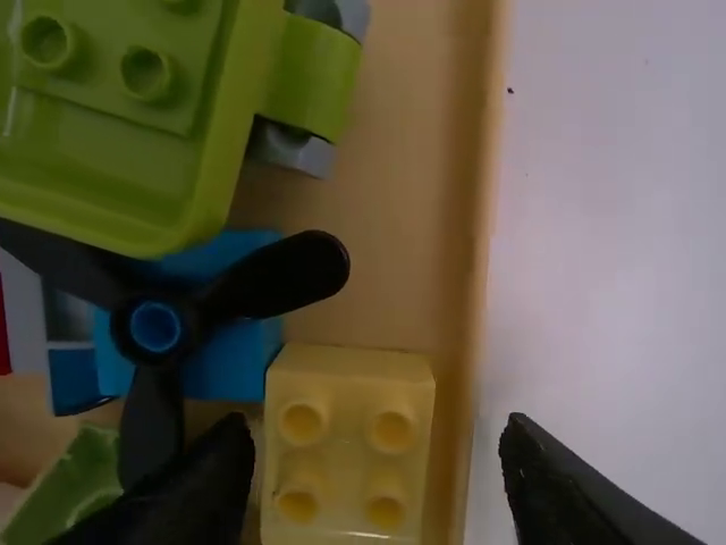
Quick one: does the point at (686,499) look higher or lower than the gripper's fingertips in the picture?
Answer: Lower.
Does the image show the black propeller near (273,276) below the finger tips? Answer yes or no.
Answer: No.
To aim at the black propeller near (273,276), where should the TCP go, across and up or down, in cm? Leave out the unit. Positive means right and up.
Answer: [-1.8, 3.9]
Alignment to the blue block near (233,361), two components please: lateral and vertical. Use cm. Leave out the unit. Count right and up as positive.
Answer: [-2.7, 2.1]
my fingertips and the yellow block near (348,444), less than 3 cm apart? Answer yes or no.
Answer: Yes.
